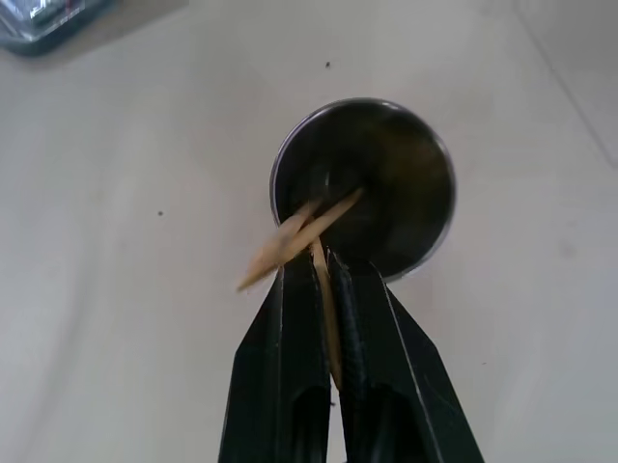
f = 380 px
Can you tell how far point (x=49, y=337) is from the camera in m?
Answer: roughly 0.183 metres
In terms of distance from the camera, does point (x=375, y=311) exceed point (x=66, y=250)? Answer yes or no.
Answer: no
From the camera, how far is point (x=354, y=370) in m?
Answer: roughly 0.064 metres
